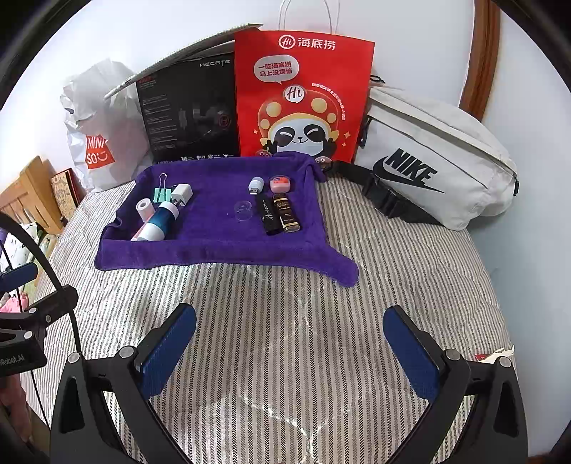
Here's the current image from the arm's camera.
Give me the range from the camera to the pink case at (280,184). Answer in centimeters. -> roughly 35.5 centimeters
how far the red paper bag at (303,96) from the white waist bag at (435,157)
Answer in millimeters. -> roughly 246 millimeters
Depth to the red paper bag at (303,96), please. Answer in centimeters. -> roughly 31.5 centimeters
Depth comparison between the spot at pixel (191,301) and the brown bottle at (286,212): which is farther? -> the brown bottle at (286,212)
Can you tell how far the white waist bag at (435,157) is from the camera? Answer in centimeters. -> roughly 28.7 centimeters
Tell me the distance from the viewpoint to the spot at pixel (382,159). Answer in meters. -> roughly 0.361 meters
